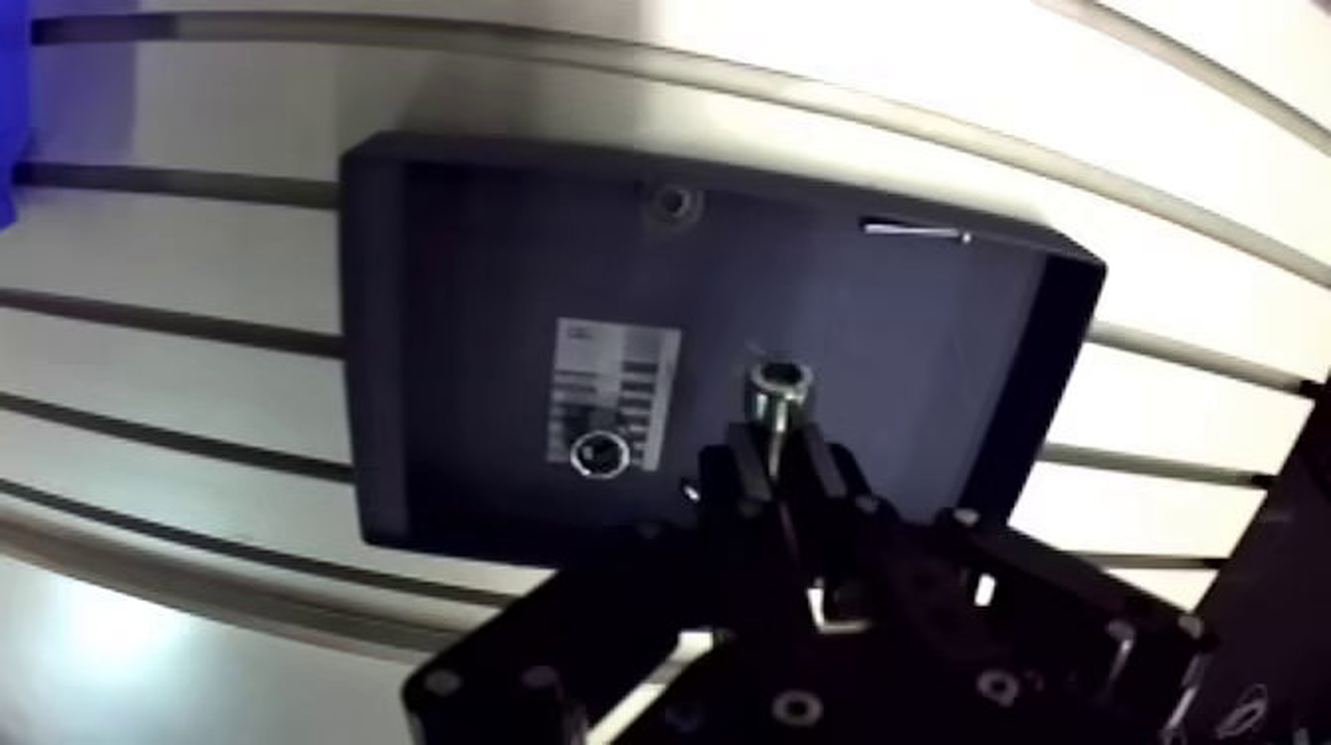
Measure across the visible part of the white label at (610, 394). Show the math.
True span ≈ 3.6 cm
Edge pixels: (552, 388), (668, 401)
Apparent span = √((668 − 552)² + (401 − 388)²) = 117 px
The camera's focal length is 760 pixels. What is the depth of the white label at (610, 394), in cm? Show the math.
Distance from the camera = focal length × true span / apparent span = 760 × 3.6 / 117 = 23.4 cm
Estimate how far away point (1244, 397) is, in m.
0.243
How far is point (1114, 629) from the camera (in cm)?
9.6
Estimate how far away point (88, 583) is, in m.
0.270
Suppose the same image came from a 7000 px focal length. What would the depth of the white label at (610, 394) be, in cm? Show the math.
Distance from the camera = focal length × true span / apparent span = 7000 × 3.6 / 117 = 215.4 cm
